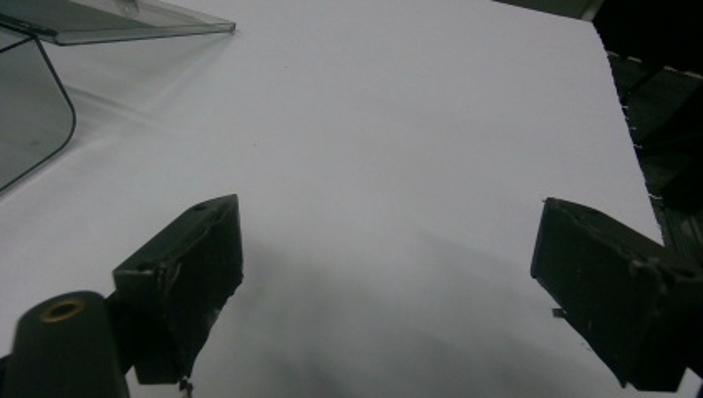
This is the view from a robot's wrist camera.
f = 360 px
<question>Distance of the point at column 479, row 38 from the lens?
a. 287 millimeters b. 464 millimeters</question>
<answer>a</answer>
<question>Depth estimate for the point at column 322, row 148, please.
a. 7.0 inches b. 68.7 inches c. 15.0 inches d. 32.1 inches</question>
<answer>a</answer>
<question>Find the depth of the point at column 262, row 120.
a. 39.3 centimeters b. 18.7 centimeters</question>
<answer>b</answer>
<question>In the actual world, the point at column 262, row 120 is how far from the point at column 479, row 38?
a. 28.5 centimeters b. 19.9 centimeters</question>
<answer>b</answer>
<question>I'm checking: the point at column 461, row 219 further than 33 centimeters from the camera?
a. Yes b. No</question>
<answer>b</answer>
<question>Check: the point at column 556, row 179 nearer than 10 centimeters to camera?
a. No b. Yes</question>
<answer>a</answer>
